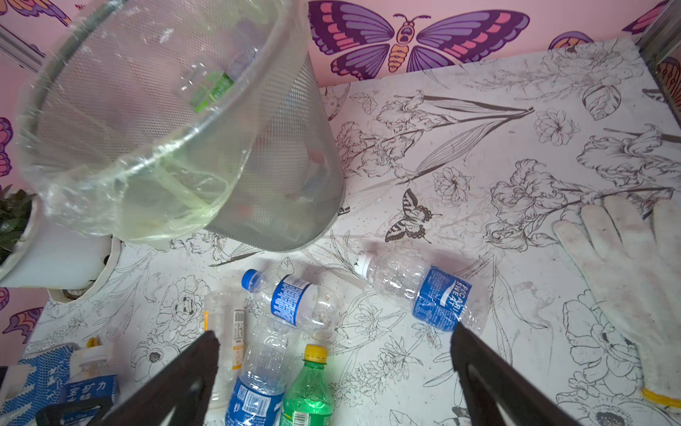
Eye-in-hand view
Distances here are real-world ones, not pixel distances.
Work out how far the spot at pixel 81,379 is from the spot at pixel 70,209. Roughly 46.3 centimeters in a straight line.
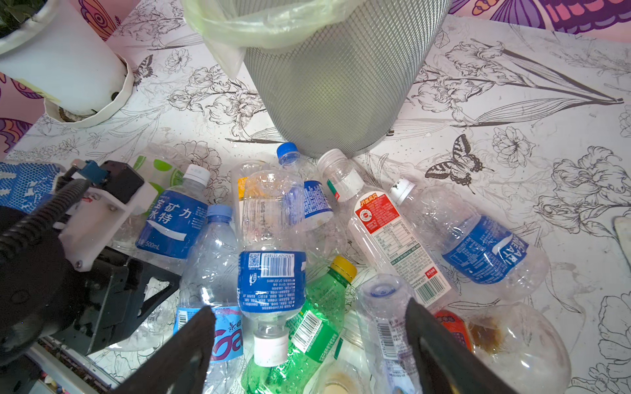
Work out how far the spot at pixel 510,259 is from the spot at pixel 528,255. Roughly 1.6 centimeters in a straight line.
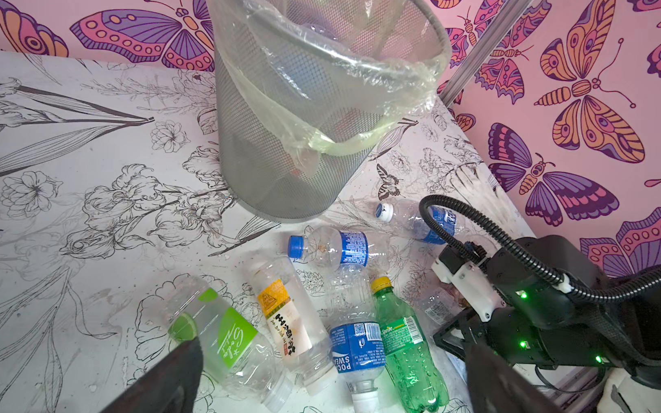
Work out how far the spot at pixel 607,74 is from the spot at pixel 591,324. Roughly 58.7 centimeters in a straight line.
